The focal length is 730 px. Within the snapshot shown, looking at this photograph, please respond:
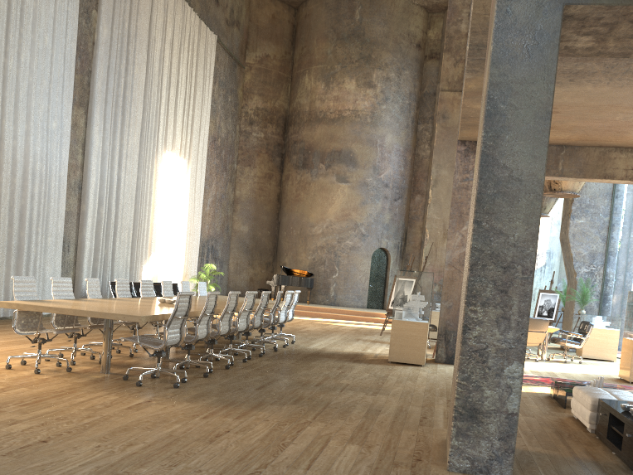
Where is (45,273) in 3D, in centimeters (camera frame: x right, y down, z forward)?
(-546, 71, 1450)

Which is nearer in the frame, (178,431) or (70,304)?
(178,431)

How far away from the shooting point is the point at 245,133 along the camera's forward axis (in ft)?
91.6

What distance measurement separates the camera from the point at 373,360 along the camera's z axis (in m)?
12.1

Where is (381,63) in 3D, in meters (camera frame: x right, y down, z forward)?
(2.29, -6.17, 27.12)

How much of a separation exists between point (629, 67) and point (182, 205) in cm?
1543

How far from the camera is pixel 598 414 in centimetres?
696

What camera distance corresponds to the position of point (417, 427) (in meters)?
6.60

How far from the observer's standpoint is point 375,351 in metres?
13.7

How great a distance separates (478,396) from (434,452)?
827 mm

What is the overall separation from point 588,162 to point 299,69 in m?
17.4

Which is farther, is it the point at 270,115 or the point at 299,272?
the point at 270,115

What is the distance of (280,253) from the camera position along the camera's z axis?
28.2 metres

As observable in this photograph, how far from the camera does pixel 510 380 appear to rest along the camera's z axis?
5.05m

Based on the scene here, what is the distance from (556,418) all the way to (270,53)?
74.9ft

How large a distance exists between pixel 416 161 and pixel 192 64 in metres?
10.0

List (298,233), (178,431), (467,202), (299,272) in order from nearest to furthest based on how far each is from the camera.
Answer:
(178,431) → (467,202) → (299,272) → (298,233)

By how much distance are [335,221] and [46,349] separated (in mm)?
17731

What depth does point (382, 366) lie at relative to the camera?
11.3m

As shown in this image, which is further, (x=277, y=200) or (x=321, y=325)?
(x=277, y=200)

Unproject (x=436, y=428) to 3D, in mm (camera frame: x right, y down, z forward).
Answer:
(1112, 1762, 6609)

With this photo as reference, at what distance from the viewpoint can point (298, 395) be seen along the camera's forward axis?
776cm

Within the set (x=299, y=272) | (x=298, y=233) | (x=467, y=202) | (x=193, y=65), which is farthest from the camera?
(x=298, y=233)
